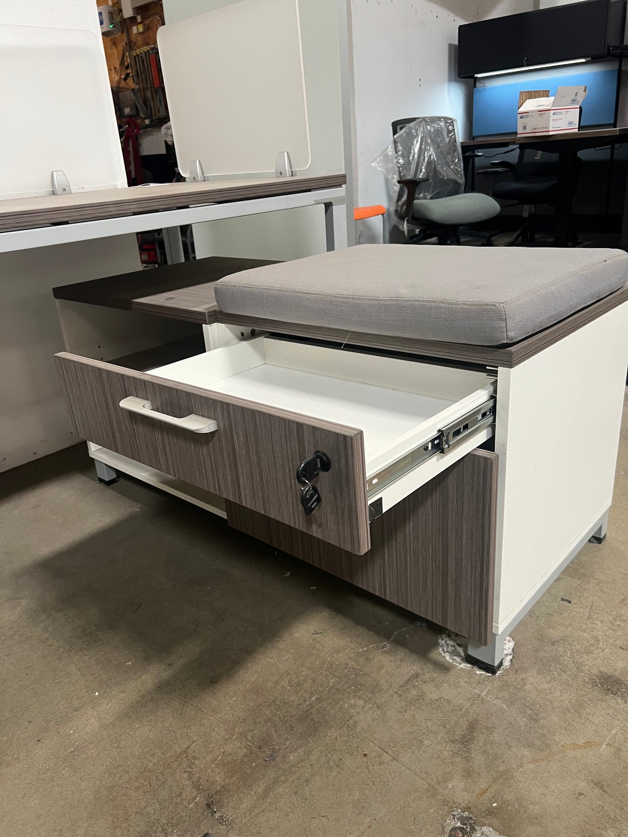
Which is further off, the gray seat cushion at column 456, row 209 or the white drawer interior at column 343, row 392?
The gray seat cushion

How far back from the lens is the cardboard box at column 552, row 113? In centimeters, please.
412.6cm

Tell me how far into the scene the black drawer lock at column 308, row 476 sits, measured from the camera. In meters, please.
1.329m

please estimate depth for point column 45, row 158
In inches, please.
104.7in

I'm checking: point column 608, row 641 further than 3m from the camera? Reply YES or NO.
NO

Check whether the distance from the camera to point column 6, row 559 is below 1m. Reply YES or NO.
NO

